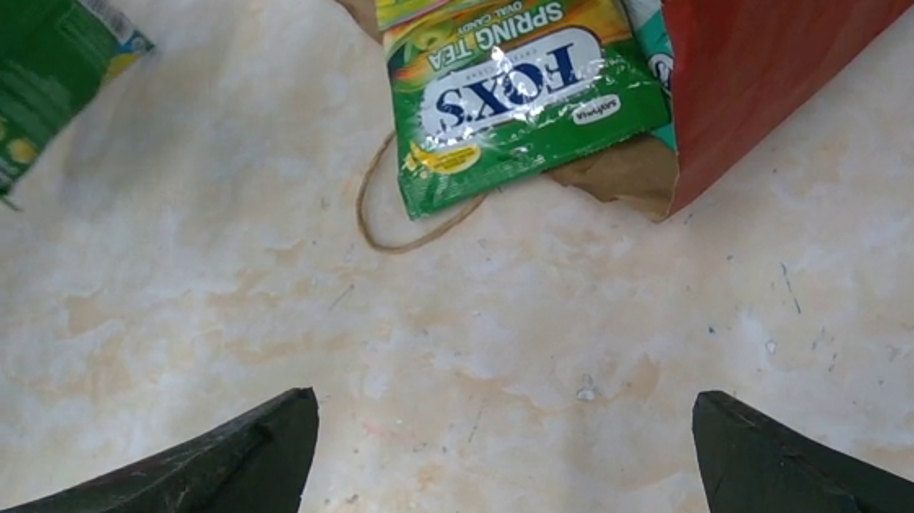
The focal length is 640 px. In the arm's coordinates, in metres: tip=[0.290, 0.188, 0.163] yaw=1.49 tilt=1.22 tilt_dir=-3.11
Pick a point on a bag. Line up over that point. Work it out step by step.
Bag: at (773, 4)
Spot straight below the gripper: (607, 468)
Error right in the picture ~ 0.076 m
Error up in the picture ~ 0.120 m
Picture right, in the arm's axes = (cos(yaw), sin(yaw)) = (cos(1.49), sin(1.49)) = (0.081, 0.997)
Picture up, in the arm's axes = (-sin(yaw), cos(yaw)) = (-0.997, 0.081)
Move = error right * picture right + error up * picture up = 0.076 * (0.081, 0.997) + 0.120 * (-0.997, 0.081) = (-0.113, 0.085) m
New position = tip + move = (0.290, 0.188) + (-0.113, 0.085) = (0.177, 0.273) m
Length of the move = sqrt((-0.113)**2 + 0.085**2) = 0.141 m
Lined up to begin with (within 0.02 m)? 0.141 >= 0.02, so no
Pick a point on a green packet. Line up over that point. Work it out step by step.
Green packet: at (518, 75)
Spot straight below the gripper: (607, 468)
Error right in the picture ~ -0.029 m
Error up in the picture ~ 0.186 m
Picture right, in the arm's axes = (cos(yaw), sin(yaw)) = (cos(1.49), sin(1.49)) = (0.081, 0.997)
Picture up, in the arm's axes = (-sin(yaw), cos(yaw)) = (-0.997, 0.081)
Move = error right * picture right + error up * picture up = -0.029 * (0.081, 0.997) + 0.186 * (-0.997, 0.081) = (-0.188, -0.014) m
New position = tip + move = (0.290, 0.188) + (-0.188, -0.014) = (0.102, 0.174) m
Length of the move = sqrt((-0.188)**2 + (-0.014)**2) = 0.189 m
Lined up to begin with (within 0.02 m)? 0.189 >= 0.02, so no
